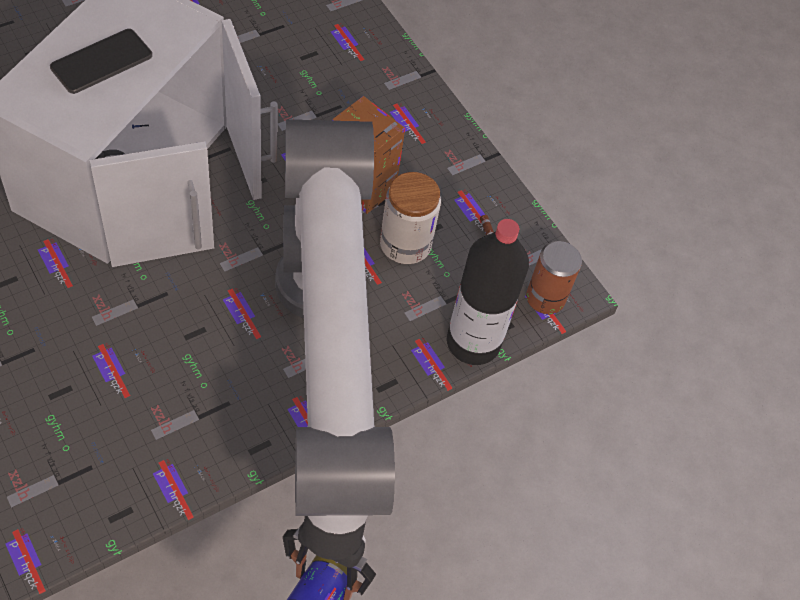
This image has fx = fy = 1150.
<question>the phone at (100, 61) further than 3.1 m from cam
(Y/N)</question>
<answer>N</answer>
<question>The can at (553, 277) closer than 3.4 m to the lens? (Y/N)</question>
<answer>Y</answer>
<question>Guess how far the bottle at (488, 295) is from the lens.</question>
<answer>Around 1.63 m.</answer>
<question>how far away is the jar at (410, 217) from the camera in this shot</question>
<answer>I'd estimate 1.78 m.</answer>
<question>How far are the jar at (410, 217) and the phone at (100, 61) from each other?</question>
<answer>I'd say 0.52 m.</answer>
